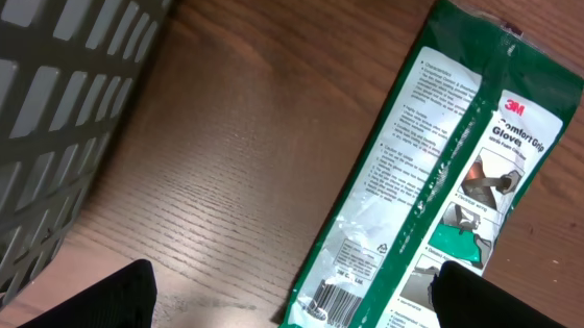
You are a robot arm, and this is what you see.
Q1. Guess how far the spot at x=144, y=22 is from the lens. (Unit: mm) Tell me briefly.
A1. About 176 mm.

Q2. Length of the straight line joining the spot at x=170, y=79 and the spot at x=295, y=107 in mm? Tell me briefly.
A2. The distance is about 96 mm.

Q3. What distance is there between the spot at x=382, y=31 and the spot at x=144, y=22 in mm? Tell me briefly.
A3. Straight line: 169 mm.

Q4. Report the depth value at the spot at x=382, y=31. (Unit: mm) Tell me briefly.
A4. That's 256 mm.

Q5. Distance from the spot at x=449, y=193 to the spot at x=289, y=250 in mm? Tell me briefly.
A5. Just about 134 mm.

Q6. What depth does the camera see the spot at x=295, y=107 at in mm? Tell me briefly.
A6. It's 260 mm away.

